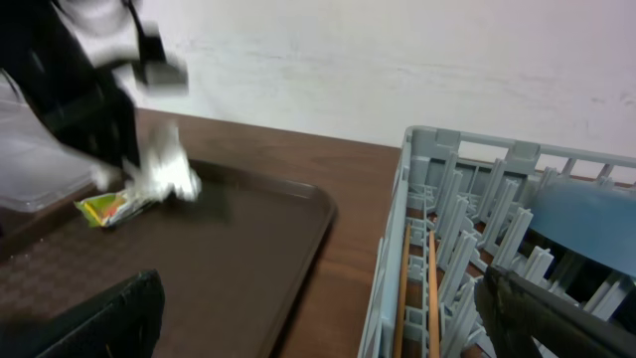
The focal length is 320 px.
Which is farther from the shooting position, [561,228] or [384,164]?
[384,164]

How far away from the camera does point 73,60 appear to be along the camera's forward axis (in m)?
0.252

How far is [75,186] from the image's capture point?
42.1cm

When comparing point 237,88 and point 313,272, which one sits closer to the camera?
point 313,272

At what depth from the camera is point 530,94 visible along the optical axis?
0.504m

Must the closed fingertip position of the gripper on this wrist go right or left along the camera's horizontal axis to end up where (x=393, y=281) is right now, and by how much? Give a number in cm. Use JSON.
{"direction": "right", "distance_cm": 4.6}

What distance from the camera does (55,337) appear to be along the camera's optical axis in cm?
6.3

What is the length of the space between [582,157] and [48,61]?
538 millimetres

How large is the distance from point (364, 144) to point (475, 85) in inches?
8.21

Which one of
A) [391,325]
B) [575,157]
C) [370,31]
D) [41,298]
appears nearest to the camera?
[391,325]

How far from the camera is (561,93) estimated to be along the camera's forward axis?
0.492 metres

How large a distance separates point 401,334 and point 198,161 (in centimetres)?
36.4

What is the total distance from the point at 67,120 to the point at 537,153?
1.631ft

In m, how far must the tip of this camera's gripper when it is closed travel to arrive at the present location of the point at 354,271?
0.248

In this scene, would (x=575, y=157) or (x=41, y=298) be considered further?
(x=575, y=157)

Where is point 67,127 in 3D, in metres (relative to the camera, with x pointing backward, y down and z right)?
(-0.262, -0.041, -0.203)

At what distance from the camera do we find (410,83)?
54.3 cm

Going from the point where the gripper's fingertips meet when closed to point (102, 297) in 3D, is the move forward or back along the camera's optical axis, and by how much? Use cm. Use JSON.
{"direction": "back", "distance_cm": 1.8}

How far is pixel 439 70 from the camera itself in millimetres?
522

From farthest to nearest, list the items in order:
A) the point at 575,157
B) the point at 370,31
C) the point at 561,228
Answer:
the point at 370,31 → the point at 575,157 → the point at 561,228

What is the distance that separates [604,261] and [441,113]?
0.373 m

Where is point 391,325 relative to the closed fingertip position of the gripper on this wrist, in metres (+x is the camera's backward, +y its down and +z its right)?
(-0.072, 0.042, 0.040)

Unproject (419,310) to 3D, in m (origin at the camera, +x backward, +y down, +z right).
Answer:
(-0.272, 0.113, 0.089)

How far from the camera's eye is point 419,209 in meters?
0.422

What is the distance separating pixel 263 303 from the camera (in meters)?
0.288

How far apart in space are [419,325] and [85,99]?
1.085 feet

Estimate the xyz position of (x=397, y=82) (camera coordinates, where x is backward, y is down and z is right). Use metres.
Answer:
(-0.548, -0.162, 0.139)
